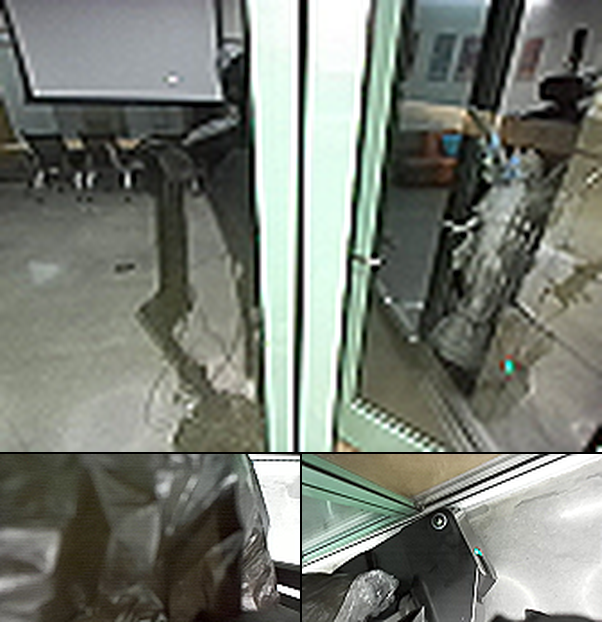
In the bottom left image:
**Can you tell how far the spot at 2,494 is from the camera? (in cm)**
8.6 cm

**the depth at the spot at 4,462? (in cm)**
8.1 cm

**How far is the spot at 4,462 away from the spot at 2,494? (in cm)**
1.6 cm

